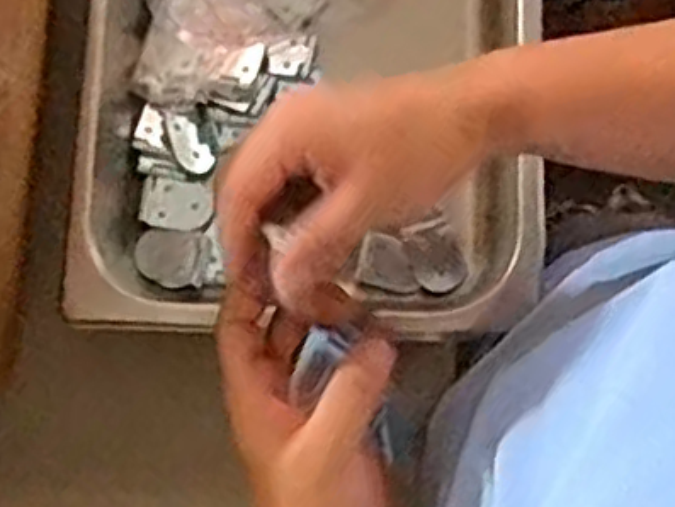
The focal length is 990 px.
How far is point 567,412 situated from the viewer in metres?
0.370

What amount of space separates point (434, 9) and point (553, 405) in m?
0.322

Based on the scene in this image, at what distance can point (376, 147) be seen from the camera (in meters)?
0.402

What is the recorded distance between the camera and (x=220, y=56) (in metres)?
0.601

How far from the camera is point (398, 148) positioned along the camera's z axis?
1.321 feet

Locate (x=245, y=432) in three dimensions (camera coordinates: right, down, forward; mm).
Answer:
(-39, 76, 425)

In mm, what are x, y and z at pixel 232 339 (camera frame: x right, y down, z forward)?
(-46, 37, 436)

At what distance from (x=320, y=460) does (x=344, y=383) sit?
0.033 m

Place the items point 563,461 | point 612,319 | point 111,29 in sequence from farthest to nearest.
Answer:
point 111,29, point 612,319, point 563,461

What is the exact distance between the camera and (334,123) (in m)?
0.401

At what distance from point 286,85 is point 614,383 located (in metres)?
0.332

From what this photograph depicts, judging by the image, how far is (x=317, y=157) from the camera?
0.399 m

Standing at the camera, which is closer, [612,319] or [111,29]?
[612,319]

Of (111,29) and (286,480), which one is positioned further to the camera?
(111,29)

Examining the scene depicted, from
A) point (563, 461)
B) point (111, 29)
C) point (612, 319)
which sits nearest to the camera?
point (563, 461)

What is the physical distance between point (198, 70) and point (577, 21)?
522 millimetres

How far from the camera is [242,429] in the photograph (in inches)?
16.77

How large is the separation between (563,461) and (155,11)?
39.5 centimetres

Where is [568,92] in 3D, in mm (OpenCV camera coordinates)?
(94, -65, 400)

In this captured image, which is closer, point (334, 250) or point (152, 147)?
point (334, 250)

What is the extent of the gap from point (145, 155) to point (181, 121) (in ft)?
0.099

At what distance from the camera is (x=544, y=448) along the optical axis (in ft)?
1.210

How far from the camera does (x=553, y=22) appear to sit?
3.265 feet
